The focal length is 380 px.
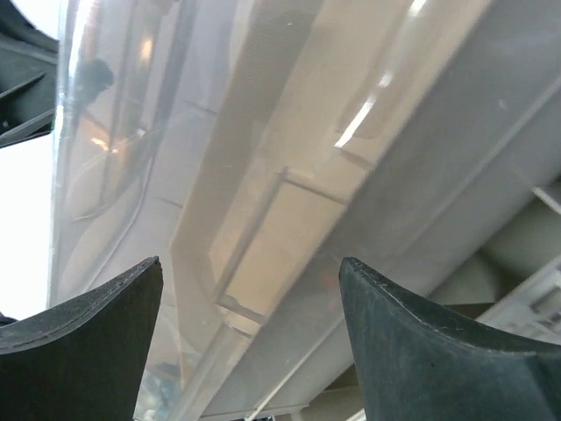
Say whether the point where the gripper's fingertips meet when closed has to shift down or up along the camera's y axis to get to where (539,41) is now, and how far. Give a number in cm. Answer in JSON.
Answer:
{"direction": "up", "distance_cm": 7.3}

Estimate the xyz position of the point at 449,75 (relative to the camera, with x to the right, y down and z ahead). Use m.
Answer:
(0.053, -0.043, 0.124)

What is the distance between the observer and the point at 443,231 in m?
0.168

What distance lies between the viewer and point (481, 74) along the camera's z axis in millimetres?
127

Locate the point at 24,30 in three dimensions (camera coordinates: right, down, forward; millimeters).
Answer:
(-169, -119, 238)

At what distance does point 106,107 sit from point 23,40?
0.075 metres

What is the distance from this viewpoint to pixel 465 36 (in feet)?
0.385

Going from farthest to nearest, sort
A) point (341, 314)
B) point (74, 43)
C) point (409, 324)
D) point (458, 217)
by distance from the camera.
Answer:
1. point (74, 43)
2. point (341, 314)
3. point (458, 217)
4. point (409, 324)

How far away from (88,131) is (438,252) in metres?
0.218

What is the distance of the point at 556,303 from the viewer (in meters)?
0.156

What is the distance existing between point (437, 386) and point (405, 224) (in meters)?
0.097

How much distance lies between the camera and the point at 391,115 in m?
0.130

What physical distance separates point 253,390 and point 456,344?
185 mm

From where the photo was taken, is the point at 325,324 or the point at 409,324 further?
the point at 325,324

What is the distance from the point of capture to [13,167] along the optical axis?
0.654 meters

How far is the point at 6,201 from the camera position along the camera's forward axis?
68.0 centimetres

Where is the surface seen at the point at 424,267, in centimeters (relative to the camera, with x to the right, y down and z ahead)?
(6.7, 2.7, 18.2)

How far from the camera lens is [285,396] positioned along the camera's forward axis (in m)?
0.241

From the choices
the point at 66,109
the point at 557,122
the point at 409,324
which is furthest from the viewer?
the point at 66,109

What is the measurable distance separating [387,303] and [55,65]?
0.791 feet

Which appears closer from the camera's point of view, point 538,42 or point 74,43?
point 538,42

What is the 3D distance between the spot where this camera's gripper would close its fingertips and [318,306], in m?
0.057

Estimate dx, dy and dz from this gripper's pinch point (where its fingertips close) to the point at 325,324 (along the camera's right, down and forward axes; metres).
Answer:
(0.041, 0.039, 0.047)

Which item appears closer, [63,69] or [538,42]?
[538,42]

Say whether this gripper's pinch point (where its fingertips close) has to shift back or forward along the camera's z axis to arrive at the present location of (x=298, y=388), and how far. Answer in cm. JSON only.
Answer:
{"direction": "forward", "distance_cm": 9.0}

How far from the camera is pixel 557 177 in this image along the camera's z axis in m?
0.160

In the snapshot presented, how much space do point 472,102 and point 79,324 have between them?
5.30 inches
